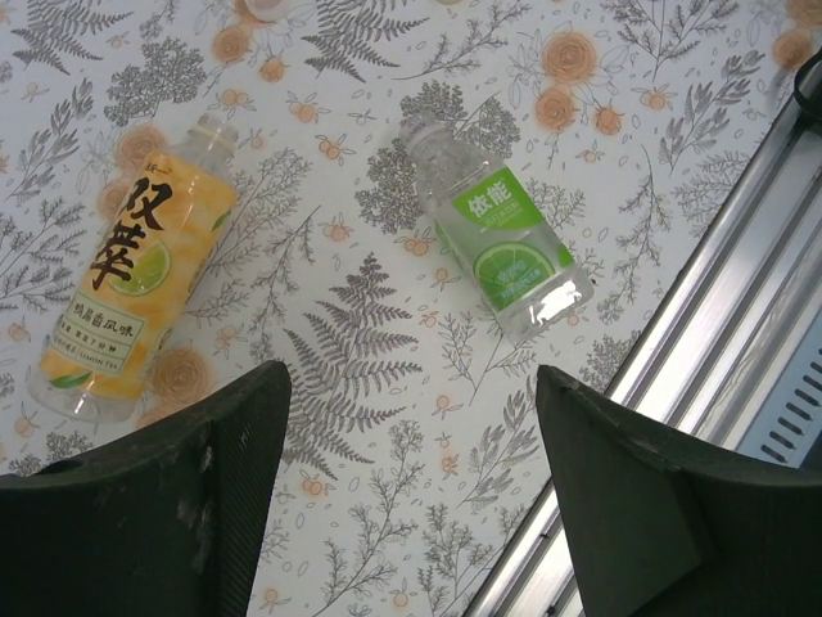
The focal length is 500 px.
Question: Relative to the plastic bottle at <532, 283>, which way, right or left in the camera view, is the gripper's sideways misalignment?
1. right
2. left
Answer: 2

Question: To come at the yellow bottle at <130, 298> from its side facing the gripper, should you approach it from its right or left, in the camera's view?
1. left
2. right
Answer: 2

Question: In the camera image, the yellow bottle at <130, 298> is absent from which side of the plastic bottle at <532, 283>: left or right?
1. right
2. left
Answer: 1

